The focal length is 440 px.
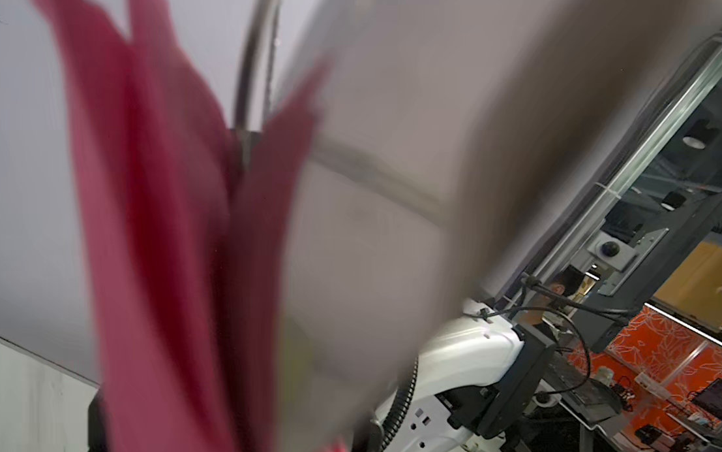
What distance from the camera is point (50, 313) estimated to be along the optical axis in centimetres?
61.5

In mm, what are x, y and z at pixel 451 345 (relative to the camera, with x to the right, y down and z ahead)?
(67, 89, 360)

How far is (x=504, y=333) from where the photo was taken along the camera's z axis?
41.0cm

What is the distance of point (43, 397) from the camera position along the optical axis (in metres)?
0.520

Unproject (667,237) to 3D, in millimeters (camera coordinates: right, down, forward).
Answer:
(410, 23, 727)

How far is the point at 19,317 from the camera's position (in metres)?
0.602

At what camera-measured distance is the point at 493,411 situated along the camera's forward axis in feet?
1.368

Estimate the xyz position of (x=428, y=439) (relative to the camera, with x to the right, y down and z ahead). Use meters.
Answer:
(0.063, 0.192, 0.429)

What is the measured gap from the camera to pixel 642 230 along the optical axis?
0.799 m

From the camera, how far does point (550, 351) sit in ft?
1.361

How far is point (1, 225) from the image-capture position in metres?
0.568

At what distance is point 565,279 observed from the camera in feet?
2.685

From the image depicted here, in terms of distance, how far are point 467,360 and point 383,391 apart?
336mm
